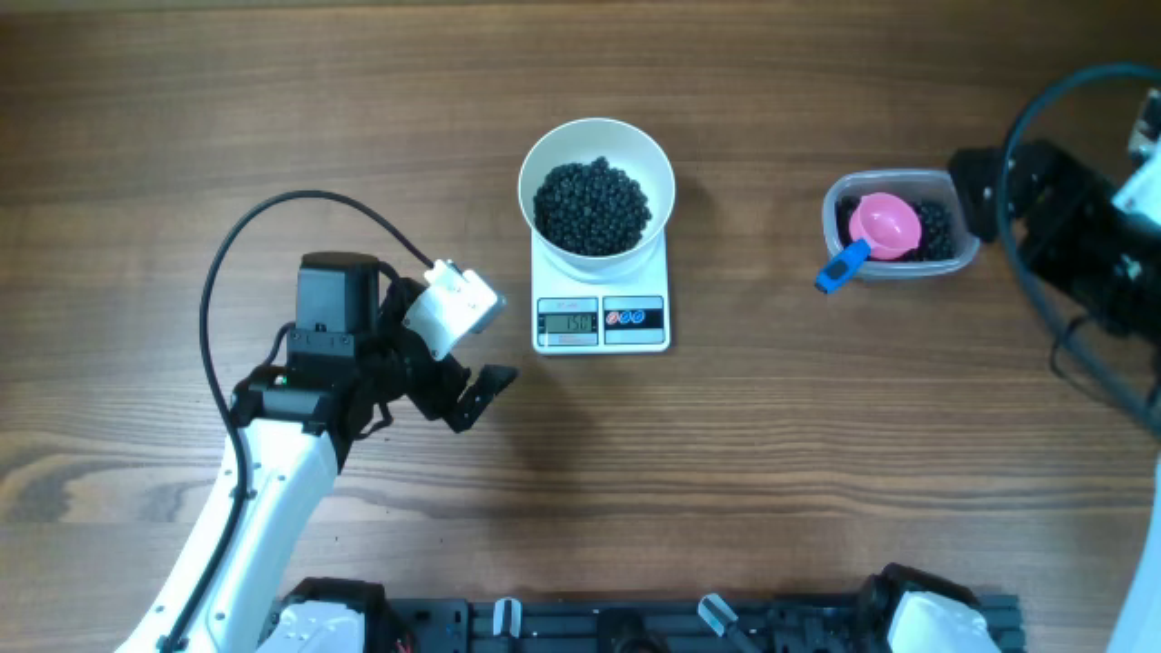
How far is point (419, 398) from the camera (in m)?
0.732
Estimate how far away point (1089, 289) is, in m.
0.486
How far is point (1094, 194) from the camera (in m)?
0.475
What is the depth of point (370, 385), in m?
0.613
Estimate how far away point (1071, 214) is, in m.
0.479
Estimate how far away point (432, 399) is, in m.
0.724
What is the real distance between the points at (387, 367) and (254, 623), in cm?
23.9
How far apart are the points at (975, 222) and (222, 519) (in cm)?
48.5
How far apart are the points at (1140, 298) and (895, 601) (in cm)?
33.4
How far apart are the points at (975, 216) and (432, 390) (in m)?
0.446
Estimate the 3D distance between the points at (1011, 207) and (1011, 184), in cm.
1.4
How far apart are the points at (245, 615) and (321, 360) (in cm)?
20.6
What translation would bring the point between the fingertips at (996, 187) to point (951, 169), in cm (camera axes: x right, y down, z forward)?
-4.4, -0.7, -2.8
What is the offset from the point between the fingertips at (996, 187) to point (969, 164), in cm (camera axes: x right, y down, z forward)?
-3.7, -0.9, -3.7
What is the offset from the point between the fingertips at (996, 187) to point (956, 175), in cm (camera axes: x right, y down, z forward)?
-4.4, -0.3, -3.5
